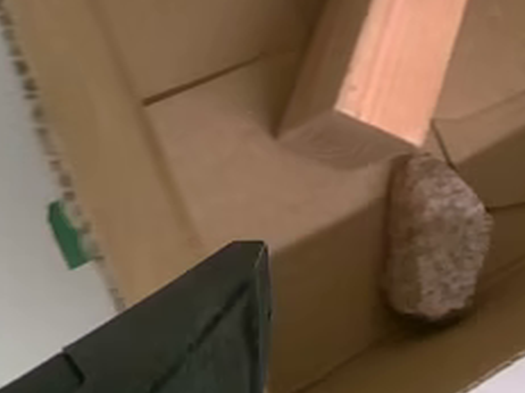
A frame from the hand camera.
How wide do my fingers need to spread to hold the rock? 4.1 centimeters
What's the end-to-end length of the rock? 6.4 centimeters
